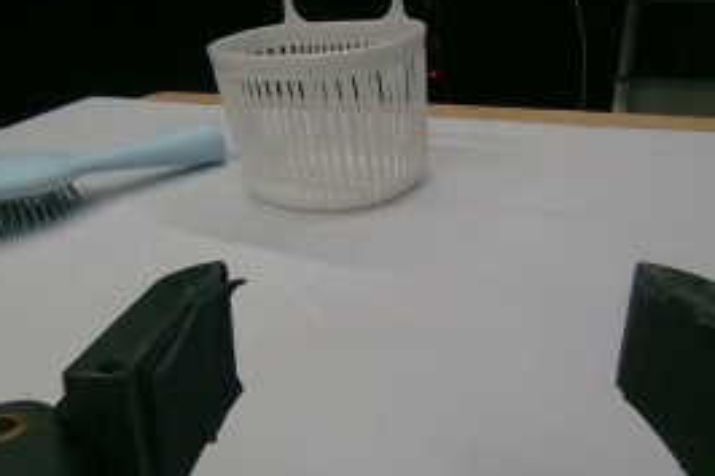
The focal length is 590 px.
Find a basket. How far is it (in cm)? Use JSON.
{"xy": [321, 82], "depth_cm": 30.6}
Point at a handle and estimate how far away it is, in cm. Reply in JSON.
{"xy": [396, 14], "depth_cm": 34.9}
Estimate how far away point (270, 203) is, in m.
0.379
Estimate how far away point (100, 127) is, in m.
0.582
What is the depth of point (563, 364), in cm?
22.3
